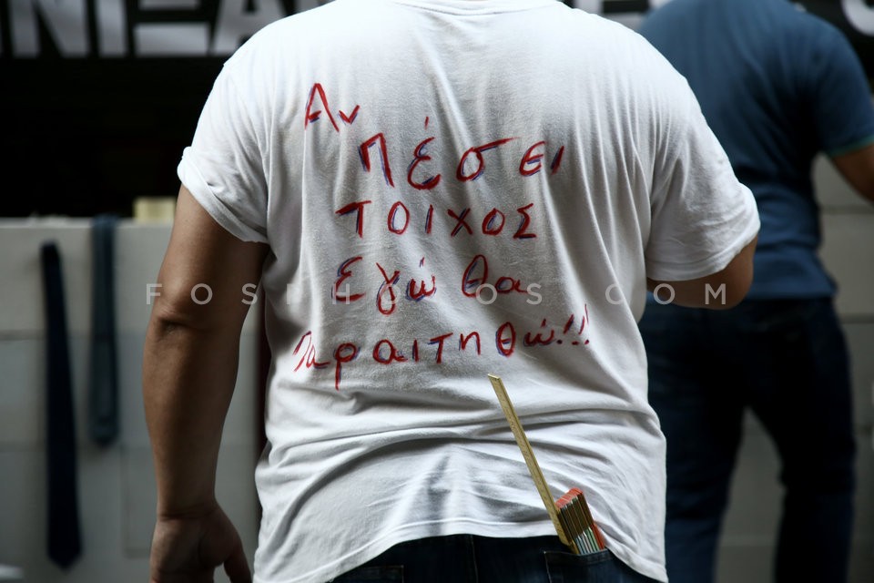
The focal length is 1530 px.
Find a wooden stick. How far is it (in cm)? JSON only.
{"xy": [529, 458], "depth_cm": 162.3}
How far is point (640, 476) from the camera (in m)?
1.74
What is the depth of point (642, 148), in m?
1.71
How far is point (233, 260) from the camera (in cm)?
172.2
